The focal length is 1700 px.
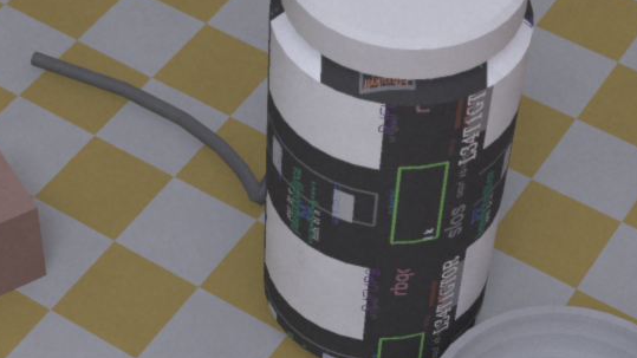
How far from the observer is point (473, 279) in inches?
20.74

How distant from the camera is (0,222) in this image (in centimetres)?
53.8

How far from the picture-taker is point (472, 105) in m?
0.46

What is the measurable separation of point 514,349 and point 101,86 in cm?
18.6

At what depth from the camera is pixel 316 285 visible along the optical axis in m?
0.52

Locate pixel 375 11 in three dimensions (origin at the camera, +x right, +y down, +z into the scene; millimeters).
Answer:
(15, -44, 443)

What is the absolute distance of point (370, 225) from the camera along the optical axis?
48.7 cm

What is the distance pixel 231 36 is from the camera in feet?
2.12

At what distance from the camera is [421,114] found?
0.45 meters

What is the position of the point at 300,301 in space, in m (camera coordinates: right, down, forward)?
(-0.006, 0.038, 0.530)

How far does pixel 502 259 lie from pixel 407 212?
0.353 feet

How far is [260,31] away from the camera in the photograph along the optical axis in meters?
0.65

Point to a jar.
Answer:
(390,118)

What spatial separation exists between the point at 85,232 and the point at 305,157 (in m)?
0.13
